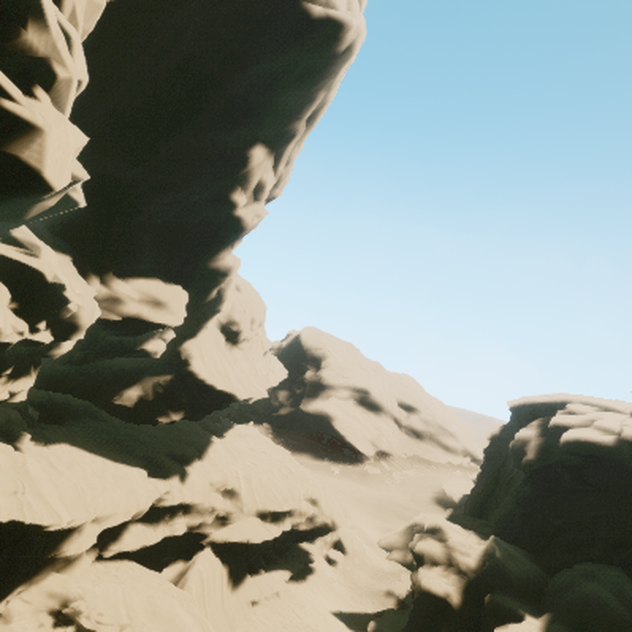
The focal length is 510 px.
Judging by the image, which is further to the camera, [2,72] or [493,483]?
[493,483]

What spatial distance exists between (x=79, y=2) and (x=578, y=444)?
34.3 m

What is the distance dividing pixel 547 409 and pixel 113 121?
35910mm

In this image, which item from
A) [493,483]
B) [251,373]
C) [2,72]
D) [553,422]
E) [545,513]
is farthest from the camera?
[493,483]

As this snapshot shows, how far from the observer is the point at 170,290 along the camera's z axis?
28422 mm

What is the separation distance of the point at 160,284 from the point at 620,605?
88.2 ft

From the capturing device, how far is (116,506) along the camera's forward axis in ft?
83.8

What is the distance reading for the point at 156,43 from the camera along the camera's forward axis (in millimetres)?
21435

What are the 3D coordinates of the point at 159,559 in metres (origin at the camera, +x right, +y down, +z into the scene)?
(-11.04, 16.67, 35.81)

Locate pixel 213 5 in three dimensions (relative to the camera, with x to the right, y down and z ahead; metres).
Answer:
(-4.85, -14.49, 22.06)

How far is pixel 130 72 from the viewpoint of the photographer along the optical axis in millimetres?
21552

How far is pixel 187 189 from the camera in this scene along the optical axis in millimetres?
28365

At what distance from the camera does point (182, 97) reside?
2411cm

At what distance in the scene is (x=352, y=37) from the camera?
92.1 ft

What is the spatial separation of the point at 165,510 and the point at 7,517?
1470cm

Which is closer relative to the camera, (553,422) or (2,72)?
(2,72)

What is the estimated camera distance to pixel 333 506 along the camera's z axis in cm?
4471

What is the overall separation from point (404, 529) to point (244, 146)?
31878 millimetres

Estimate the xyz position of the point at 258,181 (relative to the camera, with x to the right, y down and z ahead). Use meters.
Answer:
(-3.91, -9.02, 32.70)

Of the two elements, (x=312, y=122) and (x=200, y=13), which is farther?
(x=312, y=122)

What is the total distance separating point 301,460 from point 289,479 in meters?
38.1

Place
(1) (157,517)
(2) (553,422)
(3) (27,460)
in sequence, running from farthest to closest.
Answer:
(2) (553,422)
(1) (157,517)
(3) (27,460)

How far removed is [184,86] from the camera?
23.9 metres
